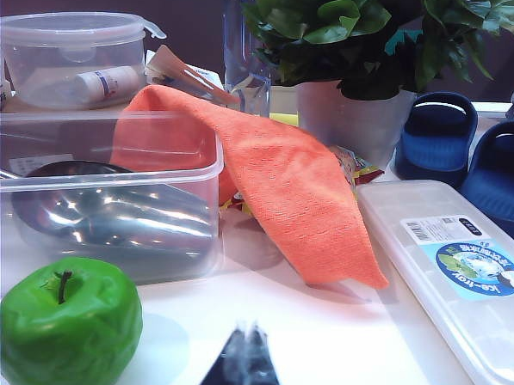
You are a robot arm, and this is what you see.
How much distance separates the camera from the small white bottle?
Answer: 16.7 inches.
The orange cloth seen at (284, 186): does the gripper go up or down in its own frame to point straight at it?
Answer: Down.
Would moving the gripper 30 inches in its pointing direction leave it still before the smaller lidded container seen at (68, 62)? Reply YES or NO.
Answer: NO.
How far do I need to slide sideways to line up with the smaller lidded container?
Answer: Left 8.5 inches.
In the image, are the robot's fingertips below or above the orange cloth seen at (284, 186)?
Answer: Below.
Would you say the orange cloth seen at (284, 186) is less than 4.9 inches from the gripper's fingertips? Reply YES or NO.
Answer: NO.
